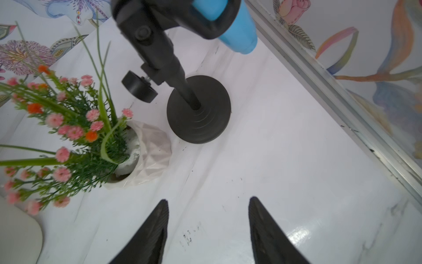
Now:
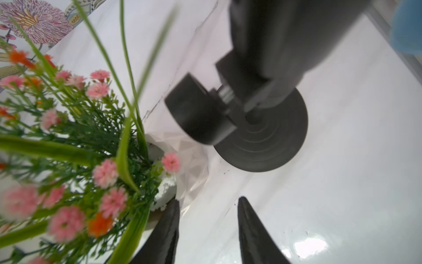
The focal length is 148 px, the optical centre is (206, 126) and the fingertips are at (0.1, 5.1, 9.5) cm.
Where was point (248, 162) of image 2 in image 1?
[196, 136]
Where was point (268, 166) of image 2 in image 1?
[210, 136]
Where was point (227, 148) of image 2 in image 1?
[182, 129]
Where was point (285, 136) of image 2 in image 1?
[216, 114]
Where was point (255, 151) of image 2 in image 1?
[200, 127]
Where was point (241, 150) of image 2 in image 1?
[191, 128]
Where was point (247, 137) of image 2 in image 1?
[194, 119]
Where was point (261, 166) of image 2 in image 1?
[205, 137]
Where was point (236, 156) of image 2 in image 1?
[188, 134]
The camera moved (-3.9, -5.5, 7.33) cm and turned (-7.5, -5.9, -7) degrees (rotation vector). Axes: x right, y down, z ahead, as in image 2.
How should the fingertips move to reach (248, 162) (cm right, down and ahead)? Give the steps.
Same point in image 1: (196, 136)
Lens distortion: small
Without the rotation = (196, 136) rotated by (7.5, 5.9, 7) degrees = (211, 116)
Parallax in y = 116 − 162 = -46 px
Pixels from centre = 116 − 126 = -10 px
Depth = (focal length × move down − pixels from centre × move ahead) / parallax = (148 × (-5.5) − (-10) × 7.33) / (-46) = (-814 − (-73.3)) / (-46) = -740.7 / (-46) = 16.1 cm
Right of the camera ≈ 4.6 cm
Down from the camera ≈ 3.6 cm
Offset = (right, down, depth) − fingertips = (4.6, 3.6, 16.1) − (0.1, 5.1, 9.5) = (4.5, -1.5, 6.6) cm
Between the fingers? no
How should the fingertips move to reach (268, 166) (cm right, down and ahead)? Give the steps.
Same point in image 1: (210, 136)
Lens distortion: small
Without the rotation = (210, 136) rotated by (7.5, 5.9, 7) degrees = (225, 118)
Parallax in y = 118 − 166 = -48 px
Pixels from centre = 118 − 126 = -8 px
Depth = (focal length × move down − pixels from centre × move ahead) / parallax = (148 × (-5.5) − (-8) × 7.33) / (-48) = (-814 − (-58.64)) / (-48) = -755.36 / (-48) = 15.7 cm
Right of the camera ≈ 6.7 cm
Down from the camera ≈ 3.9 cm
Offset = (right, down, depth) − fingertips = (6.7, 3.9, 15.7) − (0.1, 5.1, 9.5) = (6.6, -1.2, 6.2) cm
Between the fingers? no
